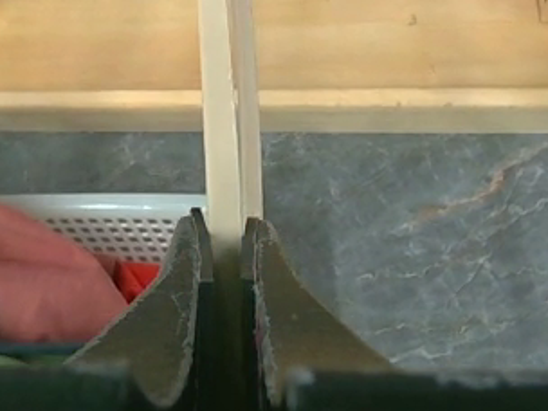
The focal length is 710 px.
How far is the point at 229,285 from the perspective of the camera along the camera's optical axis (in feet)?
0.370

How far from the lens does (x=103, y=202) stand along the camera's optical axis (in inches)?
18.40

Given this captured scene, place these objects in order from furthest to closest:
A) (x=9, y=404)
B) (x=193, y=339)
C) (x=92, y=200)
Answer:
(x=92, y=200) → (x=193, y=339) → (x=9, y=404)

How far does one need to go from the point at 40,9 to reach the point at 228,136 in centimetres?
56.6

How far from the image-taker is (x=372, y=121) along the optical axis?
54.9 cm

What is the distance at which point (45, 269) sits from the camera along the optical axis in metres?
0.436

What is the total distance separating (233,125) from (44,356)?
11.59 inches

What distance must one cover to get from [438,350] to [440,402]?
1.667 ft

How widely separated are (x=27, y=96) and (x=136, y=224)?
16.6 centimetres

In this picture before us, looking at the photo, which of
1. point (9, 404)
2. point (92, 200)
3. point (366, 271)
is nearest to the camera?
point (9, 404)

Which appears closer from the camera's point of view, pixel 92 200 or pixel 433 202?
pixel 92 200

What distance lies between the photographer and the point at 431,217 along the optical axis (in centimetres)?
55.0

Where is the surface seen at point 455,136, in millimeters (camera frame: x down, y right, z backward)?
(-56, 144, -565)

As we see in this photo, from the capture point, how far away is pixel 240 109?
151mm

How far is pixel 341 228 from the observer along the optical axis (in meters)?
0.555

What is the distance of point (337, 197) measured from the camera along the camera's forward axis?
1.844 feet

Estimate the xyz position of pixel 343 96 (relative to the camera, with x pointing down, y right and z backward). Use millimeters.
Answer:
(-82, 52, -527)

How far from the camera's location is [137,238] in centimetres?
49.7

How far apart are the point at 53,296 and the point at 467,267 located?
0.977 feet

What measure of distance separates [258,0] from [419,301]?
290 millimetres

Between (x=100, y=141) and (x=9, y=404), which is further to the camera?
(x=100, y=141)

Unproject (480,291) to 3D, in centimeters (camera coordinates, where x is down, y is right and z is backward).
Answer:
(6.2, 15.1, -53.1)

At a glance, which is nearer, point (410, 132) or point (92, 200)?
point (92, 200)
